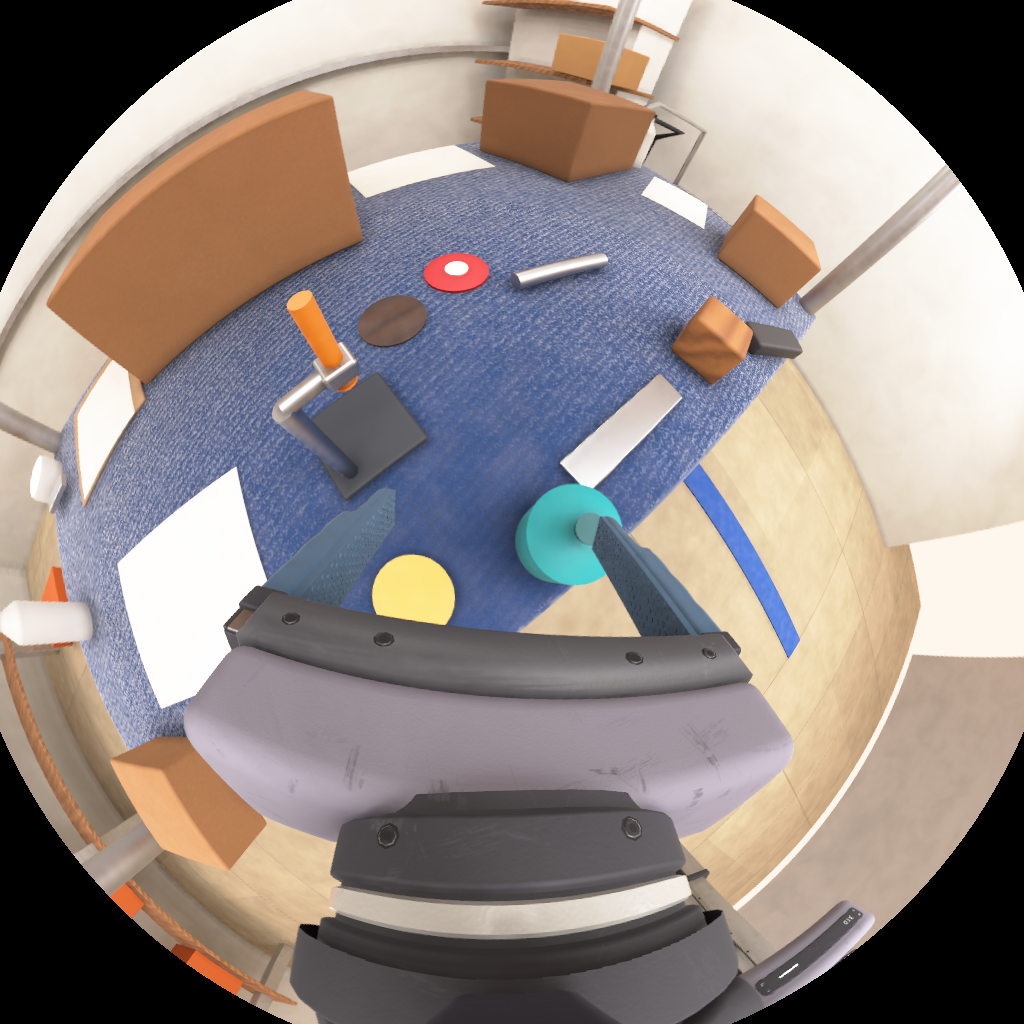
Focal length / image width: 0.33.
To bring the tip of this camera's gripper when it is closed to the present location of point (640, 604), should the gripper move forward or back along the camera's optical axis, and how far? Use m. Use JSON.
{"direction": "back", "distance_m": 0.068}

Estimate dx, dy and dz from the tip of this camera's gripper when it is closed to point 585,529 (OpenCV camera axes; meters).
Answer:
(0.067, 0.008, 0.051)

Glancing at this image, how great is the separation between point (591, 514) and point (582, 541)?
0.023m

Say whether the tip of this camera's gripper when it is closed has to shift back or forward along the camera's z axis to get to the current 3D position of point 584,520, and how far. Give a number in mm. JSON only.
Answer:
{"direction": "forward", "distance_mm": 52}

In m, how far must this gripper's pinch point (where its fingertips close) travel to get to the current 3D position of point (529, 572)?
0.166

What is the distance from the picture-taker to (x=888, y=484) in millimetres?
1283

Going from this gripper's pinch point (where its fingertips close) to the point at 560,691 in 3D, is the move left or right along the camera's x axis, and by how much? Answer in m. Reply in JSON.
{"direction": "right", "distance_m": 0.019}

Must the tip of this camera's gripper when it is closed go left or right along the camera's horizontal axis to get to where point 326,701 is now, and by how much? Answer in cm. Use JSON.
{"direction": "left", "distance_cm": 2.4}

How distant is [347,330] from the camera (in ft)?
1.266

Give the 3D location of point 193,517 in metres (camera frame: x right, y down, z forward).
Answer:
(-0.435, 0.008, 0.312)

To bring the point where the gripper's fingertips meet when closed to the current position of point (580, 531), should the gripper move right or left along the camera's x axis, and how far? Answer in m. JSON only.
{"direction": "right", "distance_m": 0.063}

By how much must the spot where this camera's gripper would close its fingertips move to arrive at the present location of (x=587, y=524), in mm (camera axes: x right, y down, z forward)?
(69, 5, 52)

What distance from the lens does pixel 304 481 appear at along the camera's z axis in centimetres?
34.6

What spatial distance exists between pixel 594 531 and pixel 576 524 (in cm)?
1.6

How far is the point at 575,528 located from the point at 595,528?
0.017 meters

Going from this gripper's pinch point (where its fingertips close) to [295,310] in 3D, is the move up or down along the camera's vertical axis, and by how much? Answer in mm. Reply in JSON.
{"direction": "up", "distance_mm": 113}

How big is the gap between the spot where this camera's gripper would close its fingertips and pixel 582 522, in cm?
8.3

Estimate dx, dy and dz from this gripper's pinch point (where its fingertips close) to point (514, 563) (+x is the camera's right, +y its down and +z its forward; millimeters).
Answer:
(12, 50, 152)

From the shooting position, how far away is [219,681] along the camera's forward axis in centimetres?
4.1

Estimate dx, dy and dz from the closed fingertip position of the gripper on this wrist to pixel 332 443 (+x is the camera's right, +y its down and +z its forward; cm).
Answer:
(-15.4, -6.8, 6.4)
